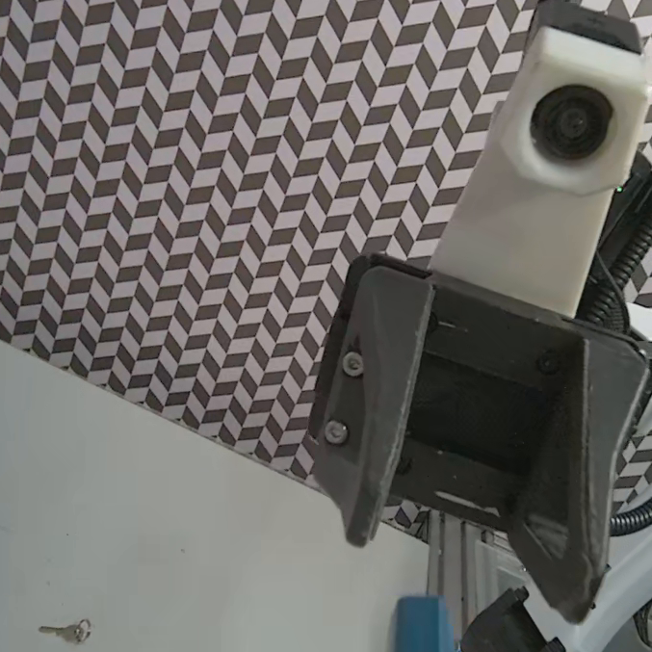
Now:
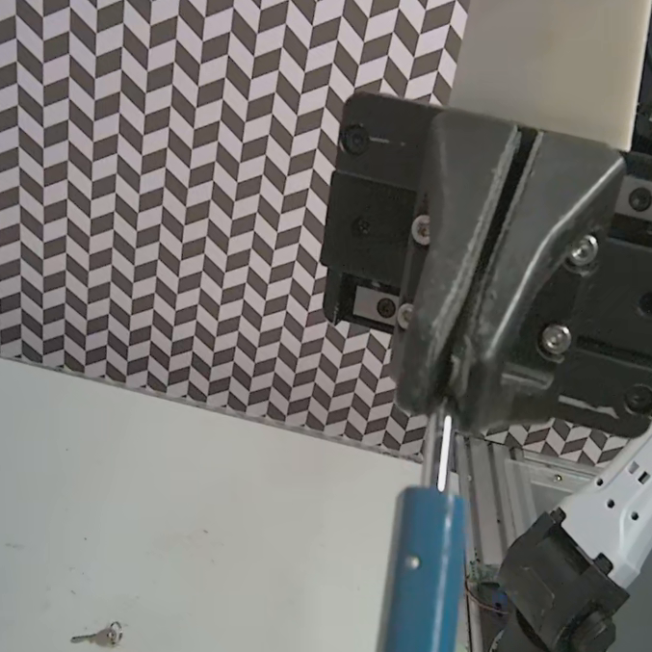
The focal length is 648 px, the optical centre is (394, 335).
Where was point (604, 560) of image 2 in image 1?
[558, 645]
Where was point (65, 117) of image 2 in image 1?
[128, 139]
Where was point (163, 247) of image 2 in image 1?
[190, 275]
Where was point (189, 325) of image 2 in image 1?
[198, 351]
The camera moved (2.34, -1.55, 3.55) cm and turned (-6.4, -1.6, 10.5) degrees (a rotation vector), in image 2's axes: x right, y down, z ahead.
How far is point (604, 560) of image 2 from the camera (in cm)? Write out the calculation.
Match in image 1: (558, 645)
Lens distortion: small, but non-square pixels can throw off triangulation
Depth ≈ 46.3 cm
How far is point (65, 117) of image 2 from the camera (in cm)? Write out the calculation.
Match in image 1: (128, 139)
Lens distortion: small, but non-square pixels can throw off triangulation
Depth ≈ 65.9 cm
